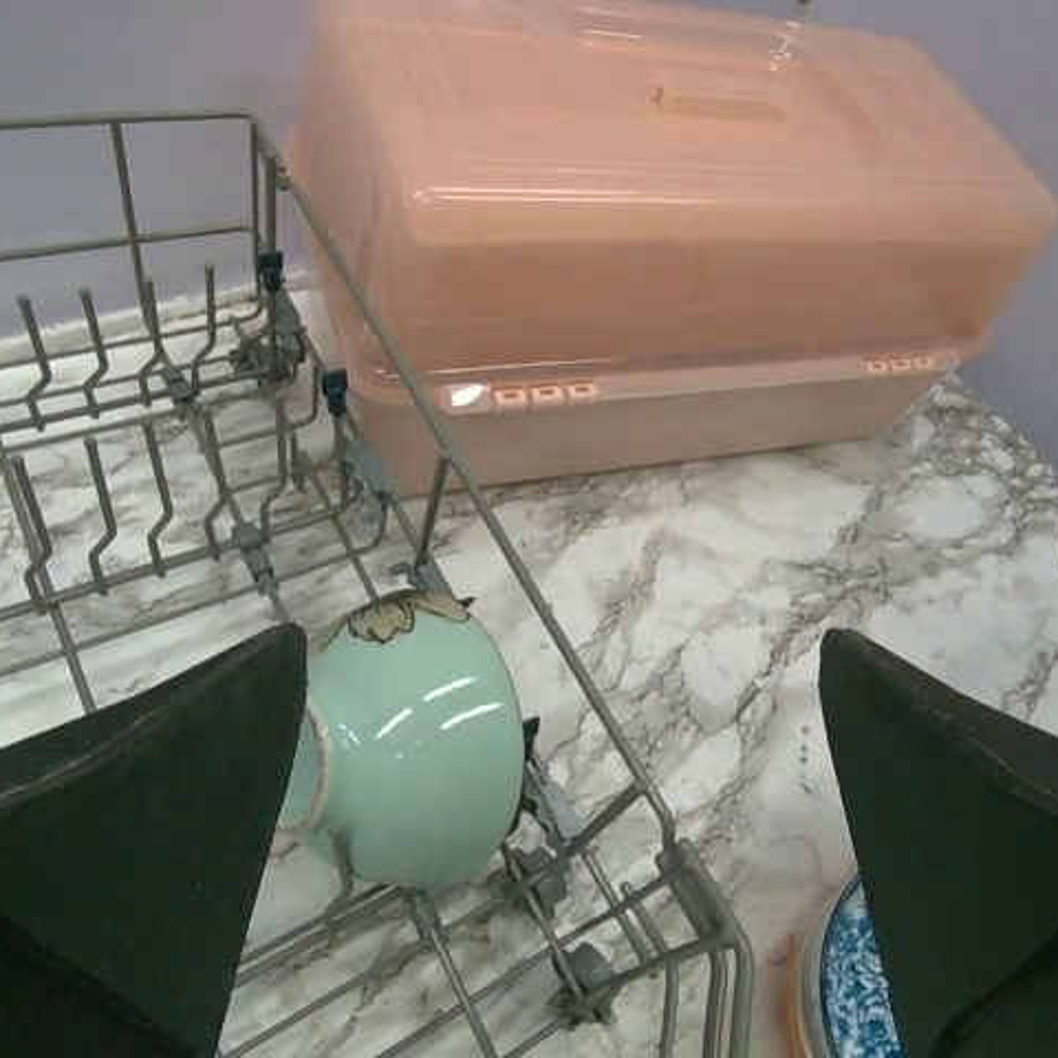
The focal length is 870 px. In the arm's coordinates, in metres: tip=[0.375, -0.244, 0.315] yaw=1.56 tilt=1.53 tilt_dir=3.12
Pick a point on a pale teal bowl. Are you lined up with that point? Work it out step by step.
Pale teal bowl: pixel (408, 759)
Going straight down, the gripper lands at: (396, 983)
Error right in the picture ≈ -0.014 m
Error up in the picture ≈ 0.046 m
Picture right, in the arm's axes = (cos(yaw), sin(yaw)) = (cos(1.56), sin(1.56)) = (0.011, 1.000)
Picture up, in the arm's axes = (-sin(yaw), cos(yaw)) = (-1.000, 0.011)
Move = error right × picture right + error up × picture up = -0.014 × (0.011, 1.000) + 0.046 × (-1.000, 0.011) = (-0.046, -0.013) m
Target = tip + move = (0.375, -0.244) + (-0.046, -0.013) = (0.329, -0.257) m
Length of the move = √((-0.046)² + (-0.013)²) = 0.048 m
Lined up (within 0.02 m)? 0.048 ≥ 0.02, so no
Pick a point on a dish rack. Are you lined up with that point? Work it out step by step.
Dish rack: pixel (148, 424)
Going straight down, the gripper lands at: (396, 983)
Error right in the picture ≈ -0.173 m
Error up in the picture ≈ 0.254 m
Picture right, in the arm's axes = (cos(yaw), sin(yaw)) = (cos(1.56), sin(1.56)) = (0.011, 1.000)
Picture up, in the arm's axes = (-sin(yaw), cos(yaw)) = (-1.000, 0.011)
Move = error right × picture right + error up × picture up = -0.173 × (0.011, 1.000) + 0.254 × (-1.000, 0.011) = (-0.256, -0.170) m
Target = tip + move = (0.375, -0.244) + (-0.256, -0.170) = (0.119, -0.414) m
Length of the move = √((-0.256)² + (-0.170)²) = 0.307 m
Lined up (within 0.02 m)? 0.307 ≥ 0.02, so no
